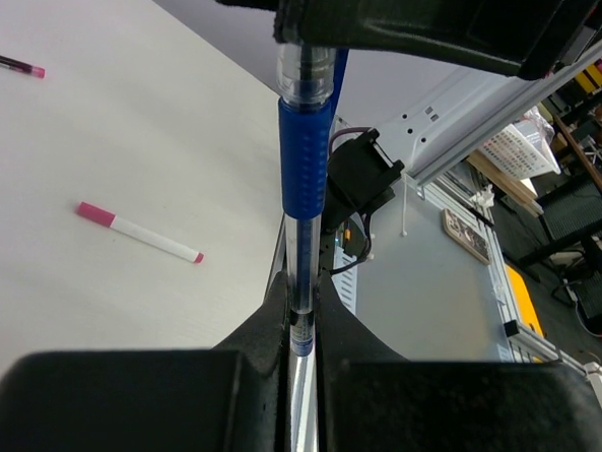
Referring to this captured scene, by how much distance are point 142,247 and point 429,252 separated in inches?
20.61

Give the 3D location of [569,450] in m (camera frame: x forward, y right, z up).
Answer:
(0.029, 0.020, -0.017)

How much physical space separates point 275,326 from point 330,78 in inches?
2.18

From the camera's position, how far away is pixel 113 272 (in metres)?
0.353

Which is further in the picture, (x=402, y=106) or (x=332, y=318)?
(x=402, y=106)

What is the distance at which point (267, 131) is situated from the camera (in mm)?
620

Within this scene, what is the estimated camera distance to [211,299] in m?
0.400

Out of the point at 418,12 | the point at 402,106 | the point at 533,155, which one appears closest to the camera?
the point at 418,12

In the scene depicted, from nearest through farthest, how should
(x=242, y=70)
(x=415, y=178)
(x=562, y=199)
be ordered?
(x=242, y=70)
(x=415, y=178)
(x=562, y=199)

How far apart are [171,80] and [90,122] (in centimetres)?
15.4

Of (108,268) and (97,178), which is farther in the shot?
(97,178)

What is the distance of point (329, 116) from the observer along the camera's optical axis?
0.258 feet

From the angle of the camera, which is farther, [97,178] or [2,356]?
[97,178]

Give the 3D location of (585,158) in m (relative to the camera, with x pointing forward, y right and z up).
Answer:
(2.886, 2.102, 0.496)

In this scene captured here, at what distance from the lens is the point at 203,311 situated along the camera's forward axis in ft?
1.269

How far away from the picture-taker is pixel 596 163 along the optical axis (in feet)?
10.613

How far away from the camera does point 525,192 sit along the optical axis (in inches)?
43.99

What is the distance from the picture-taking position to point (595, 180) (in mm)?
2802

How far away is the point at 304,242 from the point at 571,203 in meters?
4.658

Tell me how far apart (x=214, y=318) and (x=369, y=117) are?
1.798 feet

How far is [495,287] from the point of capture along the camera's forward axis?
2.698 feet

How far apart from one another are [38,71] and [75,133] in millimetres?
76

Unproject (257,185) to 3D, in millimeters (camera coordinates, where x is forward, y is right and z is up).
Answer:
(537, -59, 54)
